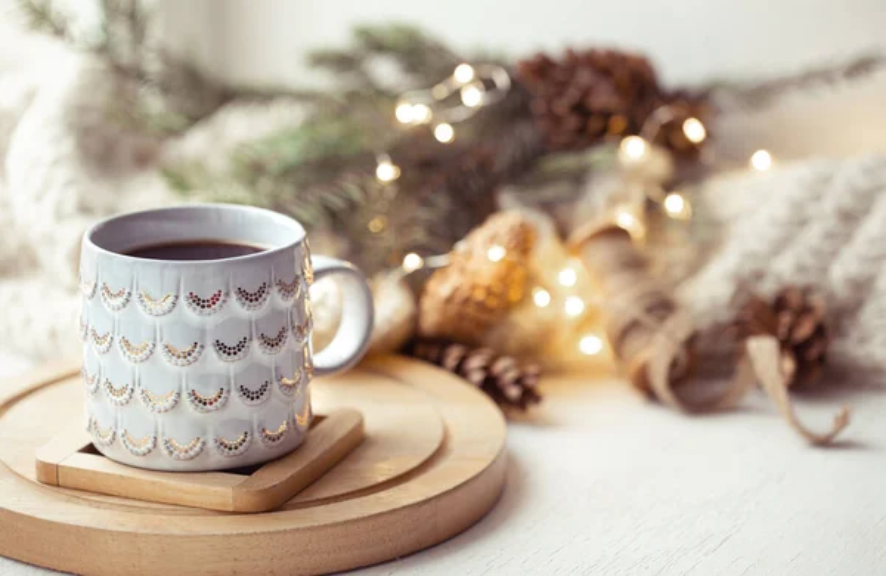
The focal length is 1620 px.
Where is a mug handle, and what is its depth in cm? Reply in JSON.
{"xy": [350, 316], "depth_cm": 67.0}
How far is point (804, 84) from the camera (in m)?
0.874
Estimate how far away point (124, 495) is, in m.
0.600
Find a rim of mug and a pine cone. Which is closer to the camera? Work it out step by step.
Rim of mug: at (195, 208), depth ≈ 64.8 cm
Pine cone: at (601, 99), depth ≈ 85.9 cm
Compare the depths: 64.8 < 85.9
Answer: rim of mug
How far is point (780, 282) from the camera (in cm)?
79.3
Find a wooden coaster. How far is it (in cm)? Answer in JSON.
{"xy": [204, 486], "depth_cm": 59.3}
